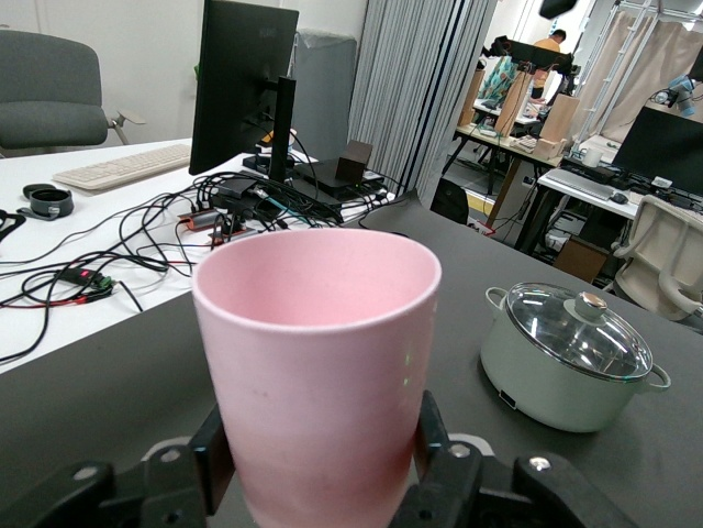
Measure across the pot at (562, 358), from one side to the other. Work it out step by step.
Physical span ~ 24.2 cm
Opposite edges: (499, 394), (613, 313)
Apparent span = sqrt((613 - 499)**2 + (394 - 313)**2) = 140 px
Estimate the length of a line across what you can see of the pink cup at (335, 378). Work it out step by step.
Physical span ~ 5.3 cm
Opposite edges: (212, 378), (424, 378)
Apparent span = 424 - 212 = 212 px
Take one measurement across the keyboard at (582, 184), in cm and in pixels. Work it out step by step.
Physical span ~ 31.2 cm
Opposite edges: (550, 172), (610, 195)
Apparent span = sqrt((610 - 550)**2 + (195 - 172)**2) = 64 px
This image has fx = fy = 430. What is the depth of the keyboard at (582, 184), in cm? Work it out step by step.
Distance = focal length * physical span / apparent span = 430 * 31.2 / 64 = 209.6 cm
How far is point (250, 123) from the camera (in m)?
1.023
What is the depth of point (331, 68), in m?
2.343
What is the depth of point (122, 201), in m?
0.984
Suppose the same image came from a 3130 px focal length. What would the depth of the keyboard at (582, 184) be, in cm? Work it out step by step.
Distance = focal length * physical span / apparent span = 3130 * 31.2 / 64 = 1525.9 cm
